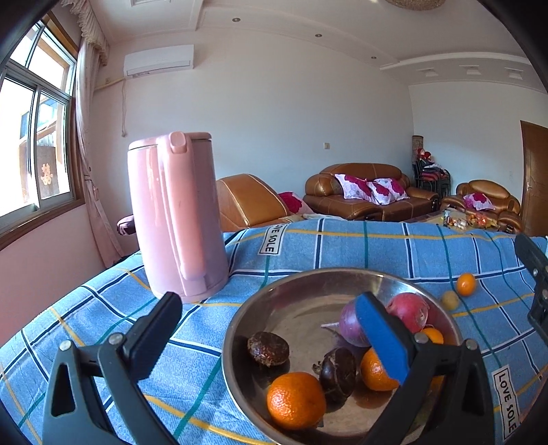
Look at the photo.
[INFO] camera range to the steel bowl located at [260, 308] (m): 0.22
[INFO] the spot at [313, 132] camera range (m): 2.51
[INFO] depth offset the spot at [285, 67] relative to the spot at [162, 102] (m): 0.36
